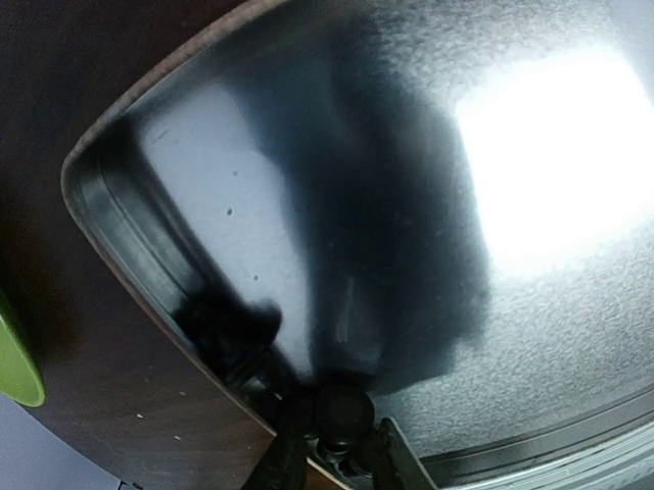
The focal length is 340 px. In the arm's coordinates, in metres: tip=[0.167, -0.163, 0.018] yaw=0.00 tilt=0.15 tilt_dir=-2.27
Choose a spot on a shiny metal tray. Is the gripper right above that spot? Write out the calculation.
Shiny metal tray: at (399, 193)
Going straight down, the gripper lands at: (339, 432)
Offset right in the image ≈ 0.010 m
Offset up in the image ≈ 0.069 m
Image right, in the arm's axes = (cos(yaw), sin(yaw)) = (cos(0.00), sin(0.00)) = (1.000, 0.000)
Image up, in the arm's axes = (-sin(yaw), cos(yaw)) = (0.000, 1.000)
Move = offset right × image right + offset up × image up = 0.010 × (1.000, 0.000) + 0.069 × (0.000, 1.000) = (0.010, 0.069) m
Target = tip + move = (0.167, -0.163) + (0.010, 0.069) = (0.177, -0.094) m
Distance to move = √(0.010² + 0.069²) = 0.070 m
Lined up (within 0.02 m)? 0.070 ≥ 0.02, so no
